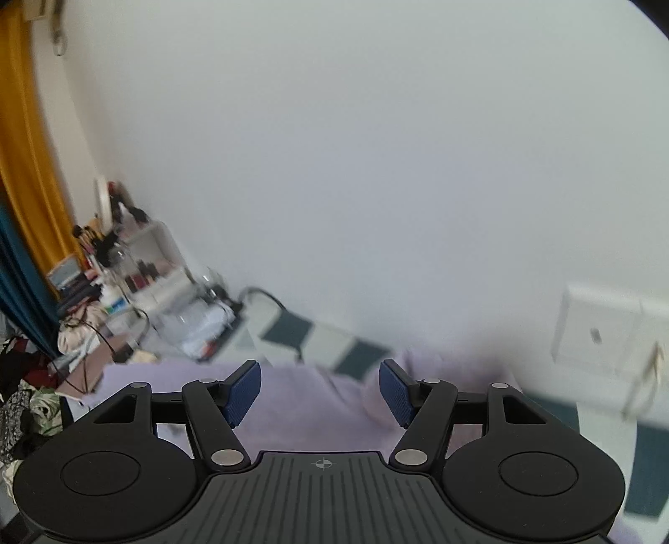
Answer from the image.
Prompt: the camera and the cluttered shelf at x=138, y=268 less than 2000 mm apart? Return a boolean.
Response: true

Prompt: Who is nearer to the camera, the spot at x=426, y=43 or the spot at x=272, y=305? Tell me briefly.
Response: Looks like the spot at x=426, y=43.

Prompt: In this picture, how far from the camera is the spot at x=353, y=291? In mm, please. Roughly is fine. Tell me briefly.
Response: Its depth is about 461 mm.

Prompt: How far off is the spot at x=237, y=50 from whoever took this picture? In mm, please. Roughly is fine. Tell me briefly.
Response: Its depth is about 313 mm.

